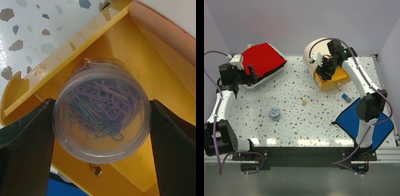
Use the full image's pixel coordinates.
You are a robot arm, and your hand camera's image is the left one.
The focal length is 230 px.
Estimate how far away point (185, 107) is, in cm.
25.8
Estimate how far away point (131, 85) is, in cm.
13.1
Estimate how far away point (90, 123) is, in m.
0.137
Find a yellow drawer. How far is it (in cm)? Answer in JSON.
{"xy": [188, 107], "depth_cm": 25.8}
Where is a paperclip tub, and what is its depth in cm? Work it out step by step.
Pixel: (102, 107)
Endpoints: (68, 152), (136, 80)
Size in the image = sqrt((136 - 68)^2 + (152 - 80)^2) = 99 px
Actual size: about 5.7 cm
Distance from the camera = focal length * actual size / size in the image = 230 * 5.7 / 99 = 13.2 cm
